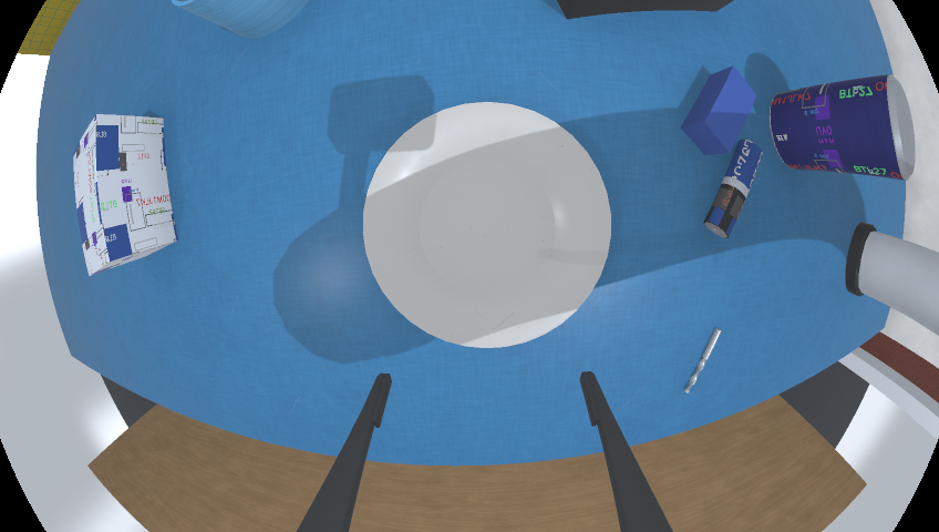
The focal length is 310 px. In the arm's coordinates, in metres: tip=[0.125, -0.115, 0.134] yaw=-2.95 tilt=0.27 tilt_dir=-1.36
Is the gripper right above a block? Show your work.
Block: at (719, 112)
Where the gripper would land: (485, 298)
Error right in the picture ≈ 0.144 m
Error up in the picture ≈ 0.120 m
Picture right, in the arm's axes = (cos(yaw), sin(yaw)) = (cos(-2.95), sin(-2.95)) = (-0.982, -0.190)
Picture up, in the arm's axes = (-sin(yaw), cos(yaw)) = (0.190, -0.982)
Move = error right × picture right + error up × picture up = 0.144 × (-0.982, -0.190) + 0.120 × (0.190, -0.982) = (-0.119, -0.145) m
Goal = tip + move = (0.125, -0.115) + (-0.119, -0.145) = (0.006, -0.260) m
Length of the move = √((-0.119)² + (-0.145)²) = 0.188 m
Lined up (within 0.02 m)? 0.188 ≥ 0.02, so no
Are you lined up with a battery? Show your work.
Battery: at (733, 188)
Where the gripper would land: (485, 298)
Error right in the picture ≈ 0.165 m
Error up in the picture ≈ 0.074 m
Picture right, in the arm's axes = (cos(yaw), sin(yaw)) = (cos(-2.95), sin(-2.95)) = (-0.982, -0.190)
Picture up, in the arm's axes = (-sin(yaw), cos(yaw)) = (0.190, -0.982)
Move = error right × picture right + error up × picture up = 0.165 × (-0.982, -0.190) + 0.074 × (0.190, -0.982) = (-0.148, -0.104) m
Goal = tip + move = (0.125, -0.115) + (-0.148, -0.104) = (-0.023, -0.219) m
Length of the move = √((-0.148)² + (-0.104)²) = 0.181 m
Lined up (within 0.02 m)? 0.181 ≥ 0.02, so no
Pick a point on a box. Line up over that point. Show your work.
Box: at (140, 196)
Where the gripper would land: (485, 298)
Error right in the picture ≈ -0.281 m
Error up in the picture ≈ 0.092 m
Picture right, in the arm's axes = (cos(yaw), sin(yaw)) = (cos(-2.95), sin(-2.95)) = (-0.982, -0.190)
Picture up, in the arm's axes = (-sin(yaw), cos(yaw)) = (0.190, -0.982)
Move = error right × picture right + error up × picture up = -0.281 × (-0.982, -0.190) + 0.092 × (0.190, -0.982) = (0.293, -0.037) m
Goal = tip + move = (0.125, -0.115) + (0.293, -0.037) = (0.418, -0.152) m
Length of the move = √(0.293² + (-0.037)²) = 0.295 m
Lined up to begin with (within 0.02 m)? 0.295 ≥ 0.02, so no
